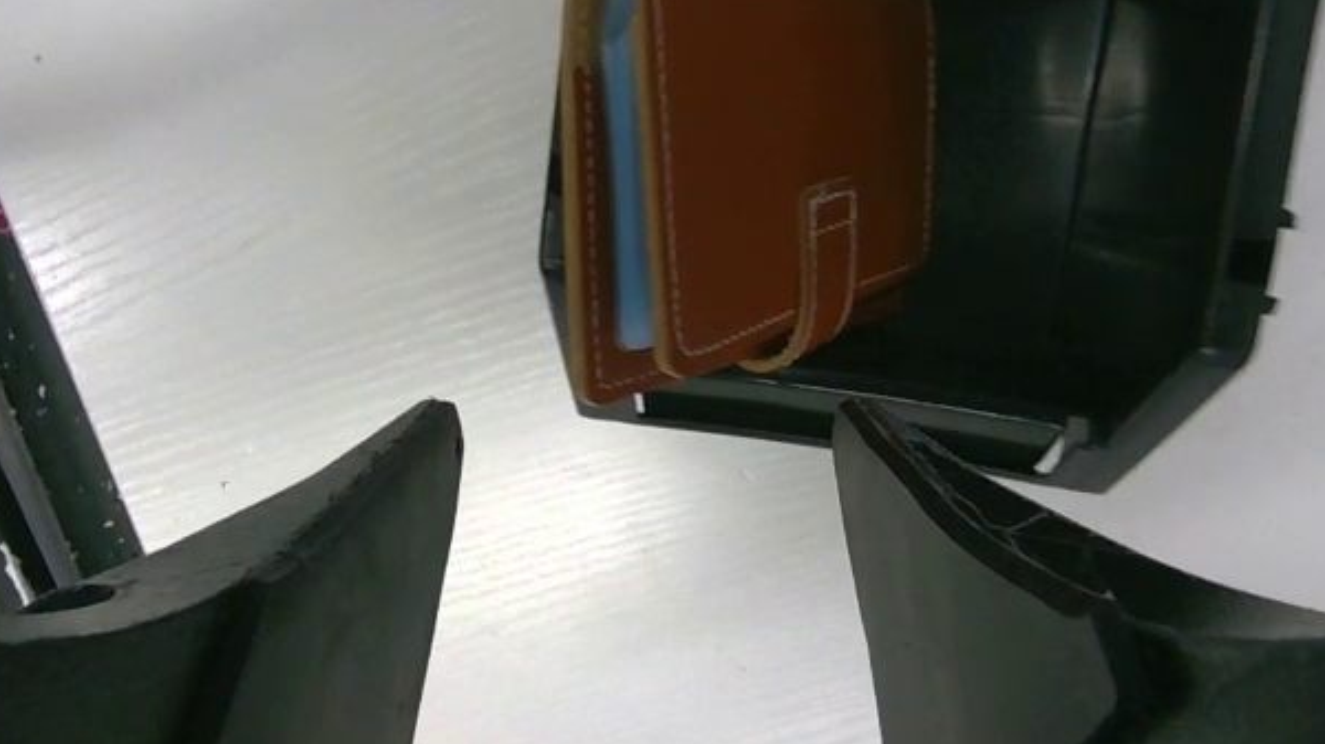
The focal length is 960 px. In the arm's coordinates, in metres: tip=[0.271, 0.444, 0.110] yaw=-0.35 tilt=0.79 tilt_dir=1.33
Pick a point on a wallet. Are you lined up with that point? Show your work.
Wallet: at (745, 43)
Where the gripper would land if lowered vertically: (655, 395)
Offset right in the picture ≈ 0.015 m
Offset up in the picture ≈ 0.061 m
Picture right, in the arm's axes = (cos(yaw), sin(yaw)) = (cos(-0.35), sin(-0.35)) = (0.939, -0.343)
Picture up, in the arm's axes = (-sin(yaw), cos(yaw)) = (0.343, 0.939)
Move = offset right * picture right + offset up * picture up = 0.015 * (0.939, -0.343) + 0.061 * (0.343, 0.939) = (0.035, 0.052) m
New position = tip + move = (0.271, 0.444) + (0.035, 0.052) = (0.306, 0.496) m
Distance to move = sqrt(0.035^2 + 0.052^2) = 0.063 m
Lined up (within 0.02 m)? 0.063 >= 0.02, so no
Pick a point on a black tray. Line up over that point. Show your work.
Black tray: at (1069, 330)
Where the gripper would land if lowered vertically: (655, 395)
Offset right in the picture ≈ 0.090 m
Offset up in the picture ≈ 0.005 m
Picture right, in the arm's axes = (cos(yaw), sin(yaw)) = (cos(-0.35), sin(-0.35)) = (0.939, -0.343)
Picture up, in the arm's axes = (-sin(yaw), cos(yaw)) = (0.343, 0.939)
Move = offset right * picture right + offset up * picture up = 0.090 * (0.939, -0.343) + 0.005 * (0.343, 0.939) = (0.086, -0.026) m
New position = tip + move = (0.271, 0.444) + (0.086, -0.026) = (0.357, 0.418) m
Distance to move = sqrt(0.086^2 + (-0.026)^2) = 0.090 m
Lined up before the move (within 0.02 m)? 0.090 >= 0.02, so no
